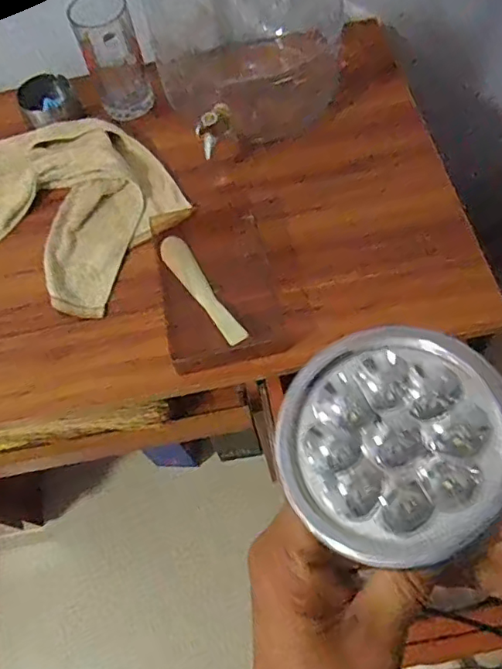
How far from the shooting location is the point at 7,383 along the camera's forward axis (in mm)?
679

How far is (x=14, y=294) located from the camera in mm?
673

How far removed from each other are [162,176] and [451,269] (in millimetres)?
397

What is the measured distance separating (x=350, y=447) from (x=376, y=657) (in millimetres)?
95

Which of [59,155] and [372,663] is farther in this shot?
[59,155]

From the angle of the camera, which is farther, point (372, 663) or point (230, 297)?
point (230, 297)

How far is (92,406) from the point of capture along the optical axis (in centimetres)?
68.8

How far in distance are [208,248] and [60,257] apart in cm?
18.8

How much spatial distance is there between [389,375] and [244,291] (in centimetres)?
49.4

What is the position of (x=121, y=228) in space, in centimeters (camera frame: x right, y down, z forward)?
(-16.9, -13.7, 71.1)

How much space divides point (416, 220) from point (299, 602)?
21.63 inches

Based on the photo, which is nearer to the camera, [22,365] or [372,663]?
[372,663]

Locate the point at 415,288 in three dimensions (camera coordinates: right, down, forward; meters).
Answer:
(0.197, -0.055, 0.654)

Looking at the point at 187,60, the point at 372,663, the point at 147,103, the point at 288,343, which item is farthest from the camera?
the point at 147,103

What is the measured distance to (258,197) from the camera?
70.2 centimetres

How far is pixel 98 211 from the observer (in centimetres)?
72.4

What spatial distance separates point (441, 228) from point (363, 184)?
112 mm

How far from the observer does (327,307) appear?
25.89 inches

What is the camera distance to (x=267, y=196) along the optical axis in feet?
2.308

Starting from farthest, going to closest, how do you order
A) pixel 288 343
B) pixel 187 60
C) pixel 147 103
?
pixel 147 103, pixel 187 60, pixel 288 343

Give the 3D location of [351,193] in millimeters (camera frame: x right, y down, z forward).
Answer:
(127, -179, 694)

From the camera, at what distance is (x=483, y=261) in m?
0.648

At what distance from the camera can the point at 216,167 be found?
741 mm
